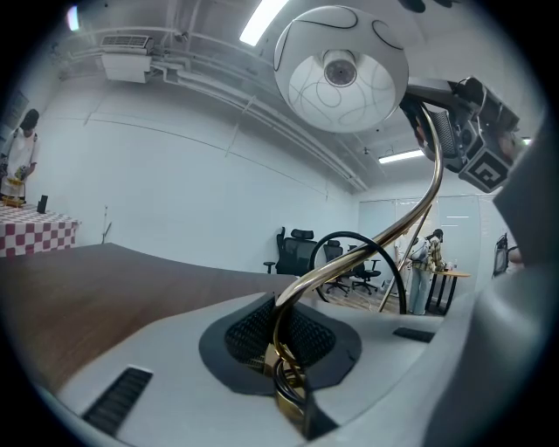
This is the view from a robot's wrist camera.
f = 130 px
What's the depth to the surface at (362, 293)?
About 225.2 cm from the camera.

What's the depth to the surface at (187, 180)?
About 145.4 cm from the camera.

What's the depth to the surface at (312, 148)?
About 215.1 cm from the camera.

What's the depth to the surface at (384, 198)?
About 290.1 cm from the camera.

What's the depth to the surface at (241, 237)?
About 189.9 cm from the camera.

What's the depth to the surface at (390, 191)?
About 278.4 cm from the camera.

